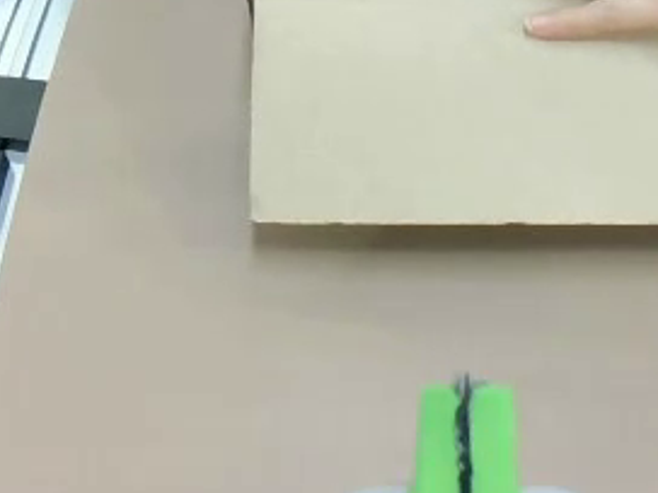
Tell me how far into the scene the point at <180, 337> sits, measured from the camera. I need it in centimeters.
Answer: It's about 38.8 cm away.
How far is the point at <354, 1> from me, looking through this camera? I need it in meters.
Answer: It's 0.373 m away.
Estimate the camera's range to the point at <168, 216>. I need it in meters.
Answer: About 0.422 m.
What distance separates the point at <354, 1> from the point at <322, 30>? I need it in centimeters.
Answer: Estimated: 2.0 cm.
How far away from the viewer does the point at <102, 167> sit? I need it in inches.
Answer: Roughly 17.3 in from the viewpoint.
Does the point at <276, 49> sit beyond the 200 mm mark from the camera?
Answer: yep
